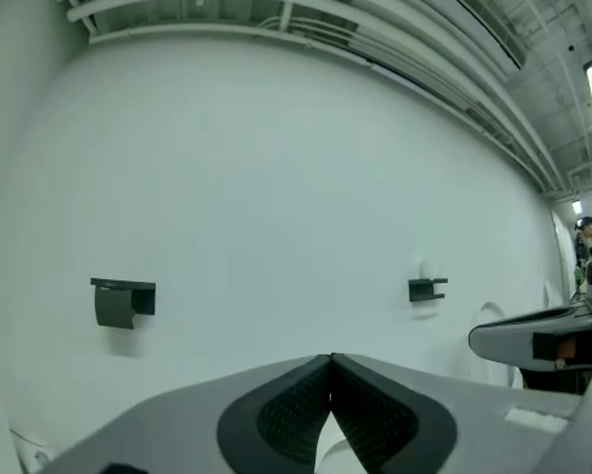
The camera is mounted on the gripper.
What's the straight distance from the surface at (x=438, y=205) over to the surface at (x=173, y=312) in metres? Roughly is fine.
Around 1.30 m.

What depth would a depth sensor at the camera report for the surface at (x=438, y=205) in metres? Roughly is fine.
I'd estimate 0.92 m.

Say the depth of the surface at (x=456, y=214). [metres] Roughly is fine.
It's about 0.95 m away.

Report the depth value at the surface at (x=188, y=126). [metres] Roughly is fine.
0.73 m or so.

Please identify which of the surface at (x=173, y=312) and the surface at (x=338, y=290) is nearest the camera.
It's the surface at (x=173, y=312).

